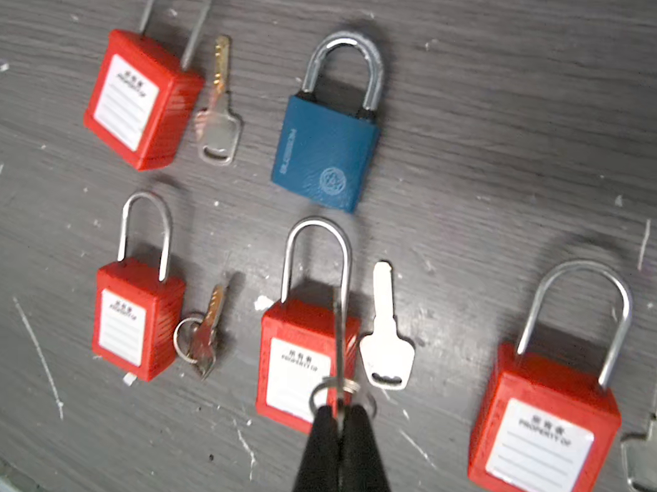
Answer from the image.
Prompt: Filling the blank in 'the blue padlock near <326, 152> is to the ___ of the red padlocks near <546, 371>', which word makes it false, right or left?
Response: right

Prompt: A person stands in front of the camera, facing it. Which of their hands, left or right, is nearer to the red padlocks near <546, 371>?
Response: left

